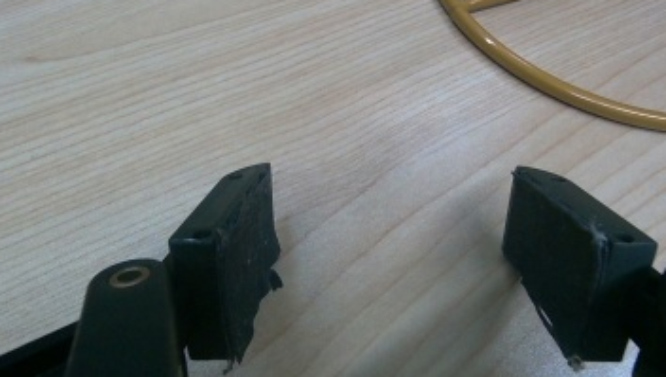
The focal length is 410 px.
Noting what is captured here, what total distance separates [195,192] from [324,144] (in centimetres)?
3.9

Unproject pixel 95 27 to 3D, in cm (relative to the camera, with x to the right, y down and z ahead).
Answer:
(-8.5, -5.8, 15.0)

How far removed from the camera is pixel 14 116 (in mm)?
134

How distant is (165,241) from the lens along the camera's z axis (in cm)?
11.3

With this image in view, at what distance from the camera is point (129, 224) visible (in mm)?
116

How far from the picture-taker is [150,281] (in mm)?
62

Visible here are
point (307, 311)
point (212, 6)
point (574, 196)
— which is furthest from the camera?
point (212, 6)

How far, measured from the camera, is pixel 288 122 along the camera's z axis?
128 mm

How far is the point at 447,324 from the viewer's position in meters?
0.10

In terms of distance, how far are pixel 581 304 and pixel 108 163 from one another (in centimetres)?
12.6

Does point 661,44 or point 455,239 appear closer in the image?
point 455,239

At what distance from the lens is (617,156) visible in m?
0.12

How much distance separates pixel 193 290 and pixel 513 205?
6.7 cm

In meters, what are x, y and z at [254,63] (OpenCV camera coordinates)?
(-0.026, -0.042, 0.139)

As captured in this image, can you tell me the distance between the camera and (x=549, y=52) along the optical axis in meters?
0.14

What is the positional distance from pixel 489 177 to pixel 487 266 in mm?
26

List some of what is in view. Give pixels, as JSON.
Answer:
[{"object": "base ring", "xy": [557, 84]}]

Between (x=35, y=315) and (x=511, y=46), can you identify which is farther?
(x=511, y=46)
